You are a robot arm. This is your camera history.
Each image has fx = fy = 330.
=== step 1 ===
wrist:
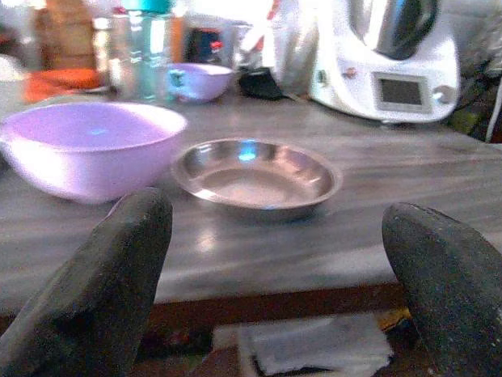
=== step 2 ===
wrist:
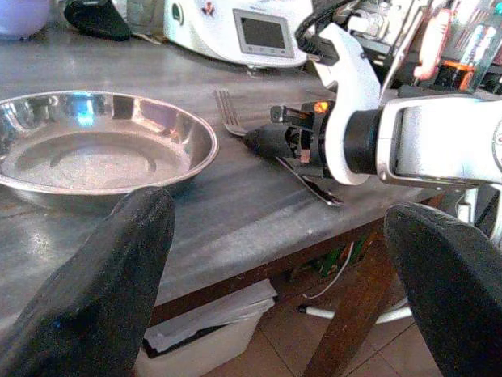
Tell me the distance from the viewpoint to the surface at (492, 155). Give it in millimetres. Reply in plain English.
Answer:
The camera's distance to the surface at (492, 155) comes out to 169 mm.
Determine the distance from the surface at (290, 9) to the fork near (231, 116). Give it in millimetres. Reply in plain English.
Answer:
The actual distance between the surface at (290, 9) and the fork near (231, 116) is close to 404 mm.
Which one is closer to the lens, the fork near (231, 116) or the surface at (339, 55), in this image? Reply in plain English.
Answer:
When the fork near (231, 116) and the surface at (339, 55) are compared by distance to the camera, the closer is the surface at (339, 55).
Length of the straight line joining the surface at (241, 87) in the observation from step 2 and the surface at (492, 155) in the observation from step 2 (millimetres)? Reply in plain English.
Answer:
The surface at (492, 155) in the observation from step 2 lies at a distance from the surface at (241, 87) in the observation from step 2 of about 384 mm.
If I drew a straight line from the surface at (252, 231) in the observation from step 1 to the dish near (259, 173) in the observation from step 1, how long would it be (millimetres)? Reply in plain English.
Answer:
distance from the surface at (252, 231) in the observation from step 1 to the dish near (259, 173) in the observation from step 1 is roughly 97 mm
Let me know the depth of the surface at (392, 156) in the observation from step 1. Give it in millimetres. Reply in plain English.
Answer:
The distance between the lens and the surface at (392, 156) in the observation from step 1 is 474 mm.
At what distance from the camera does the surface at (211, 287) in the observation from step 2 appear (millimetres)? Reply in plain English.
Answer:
The camera sees the surface at (211, 287) in the observation from step 2 at a depth of 189 mm.
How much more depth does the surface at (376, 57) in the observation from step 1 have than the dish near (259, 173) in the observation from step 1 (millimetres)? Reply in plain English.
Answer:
Taking the dish near (259, 173) in the observation from step 1 as the reference, the surface at (376, 57) in the observation from step 1 is farther away by 302 mm.
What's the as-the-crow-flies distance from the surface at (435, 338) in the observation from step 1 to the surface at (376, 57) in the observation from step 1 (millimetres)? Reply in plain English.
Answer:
The estimated distance from the surface at (376, 57) in the observation from step 1 to the surface at (435, 338) in the observation from step 1 is 685 mm.
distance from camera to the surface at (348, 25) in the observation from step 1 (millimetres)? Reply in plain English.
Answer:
Looking through the camera, the surface at (348, 25) in the observation from step 1 is about 664 mm away.
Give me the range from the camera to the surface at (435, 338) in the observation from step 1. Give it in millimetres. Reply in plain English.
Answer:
The camera is separated from the surface at (435, 338) in the observation from step 1 by 73 mm.
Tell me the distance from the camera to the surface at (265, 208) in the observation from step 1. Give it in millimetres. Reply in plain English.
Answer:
The distance between the lens and the surface at (265, 208) in the observation from step 1 is 254 mm.
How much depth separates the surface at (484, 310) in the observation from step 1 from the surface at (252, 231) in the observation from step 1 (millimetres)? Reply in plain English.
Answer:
Depth-wise, the surface at (252, 231) in the observation from step 1 exceeds the surface at (484, 310) in the observation from step 1 by 208 mm.
